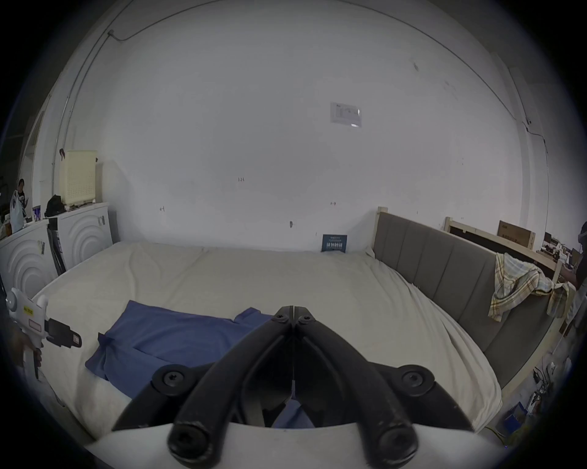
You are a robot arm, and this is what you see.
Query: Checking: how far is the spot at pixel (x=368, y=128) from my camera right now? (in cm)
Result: about 100.1 centimeters
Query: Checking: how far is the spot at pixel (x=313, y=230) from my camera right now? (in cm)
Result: about 116.9 centimeters
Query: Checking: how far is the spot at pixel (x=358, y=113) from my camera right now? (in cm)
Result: about 96.8 centimeters
